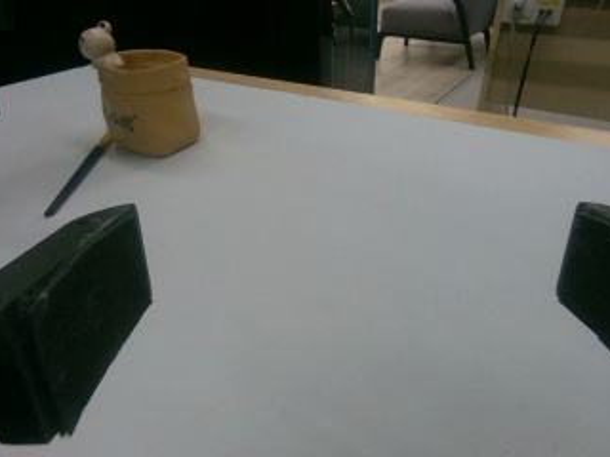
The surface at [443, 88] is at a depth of 272.1 centimeters.
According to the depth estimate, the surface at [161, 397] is 18.1 centimeters from the camera.
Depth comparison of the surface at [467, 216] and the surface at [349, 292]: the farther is the surface at [467, 216].
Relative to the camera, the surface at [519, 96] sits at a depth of 136.3 centimeters.
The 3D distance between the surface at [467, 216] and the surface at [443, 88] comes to 273.6 centimeters.
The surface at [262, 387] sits 18.1 centimeters from the camera.
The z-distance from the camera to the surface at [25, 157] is 39.4 centimeters.
